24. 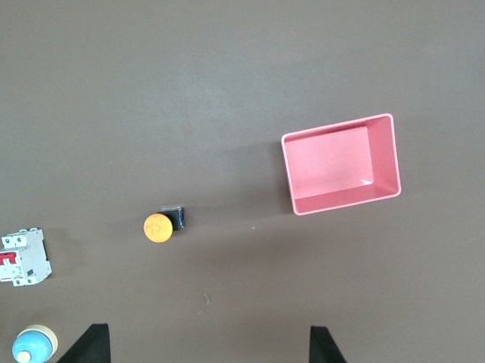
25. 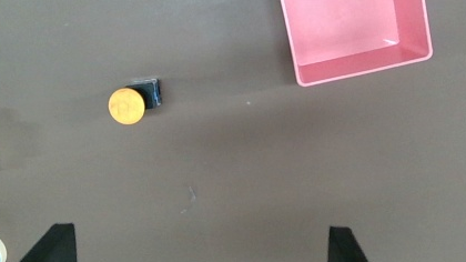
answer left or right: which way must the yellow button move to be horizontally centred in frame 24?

right

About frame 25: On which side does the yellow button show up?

left

